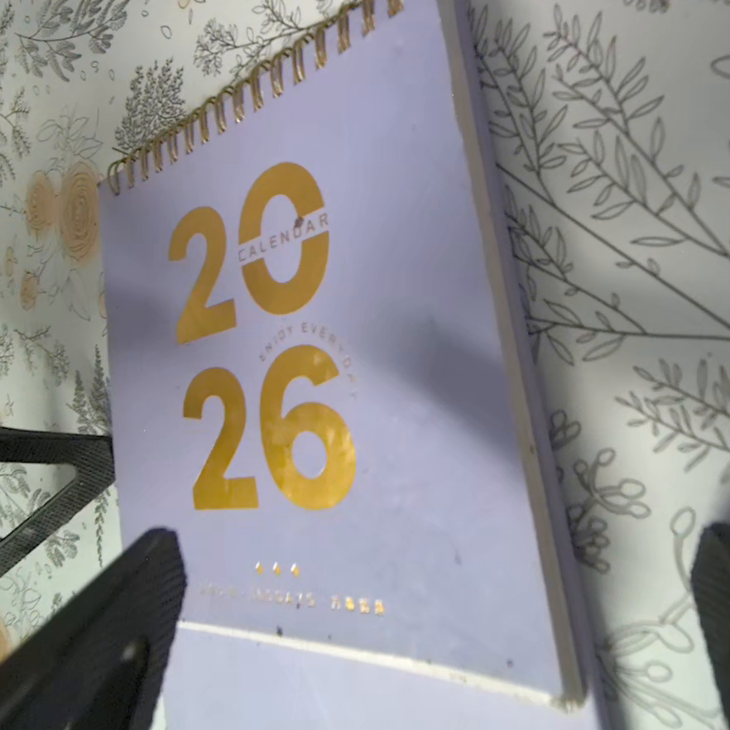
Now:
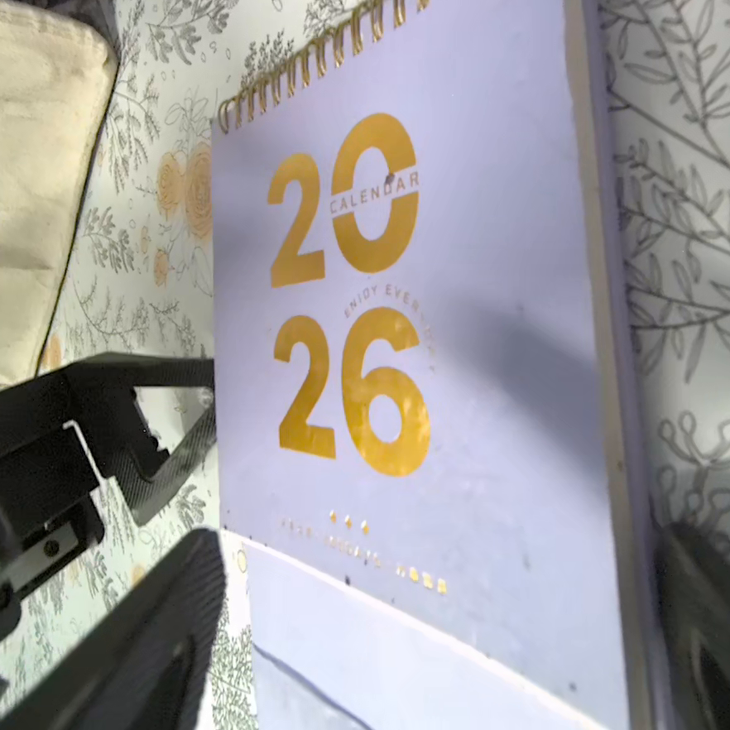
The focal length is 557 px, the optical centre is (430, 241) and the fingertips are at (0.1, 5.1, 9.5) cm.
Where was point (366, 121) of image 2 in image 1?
[271, 170]
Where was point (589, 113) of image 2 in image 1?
[478, 152]
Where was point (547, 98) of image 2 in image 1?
[441, 139]
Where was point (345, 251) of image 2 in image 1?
[256, 296]
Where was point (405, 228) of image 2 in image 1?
[318, 267]
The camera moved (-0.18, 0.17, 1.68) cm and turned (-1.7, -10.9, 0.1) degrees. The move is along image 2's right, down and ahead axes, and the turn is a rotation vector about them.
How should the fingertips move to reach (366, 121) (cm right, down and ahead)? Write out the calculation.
Same point in image 1: (271, 170)
Lens distortion: small, but non-square pixels can throw off triangulation
Depth: about 13.8 cm
Right of the camera: about -1.6 cm
Down from the camera: about -2.8 cm
From the fingertips = (right, down, depth) - fingertips = (-1.6, -2.8, 13.8) - (0.1, 5.1, 9.5) = (-1.7, -7.9, 4.3) cm
Between the fingers? no
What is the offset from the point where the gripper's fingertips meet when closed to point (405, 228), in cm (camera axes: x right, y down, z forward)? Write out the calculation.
Same point in image 1: (318, 267)
Lens distortion: small, but non-square pixels can throw off triangulation
Depth: about 12.6 cm
Right of the camera = (x - centre x) * depth / focal length = (405 - 430) * 12.6 / 557 = -0.6 cm
Down from the camera = (y - centre y) * depth / focal length = (228 - 241) * 12.6 / 557 = -0.3 cm
From the fingertips = (right, down, depth) - fingertips = (-0.6, -0.3, 12.6) - (0.1, 5.1, 9.5) = (-0.7, -5.4, 3.1) cm
Between the fingers? no
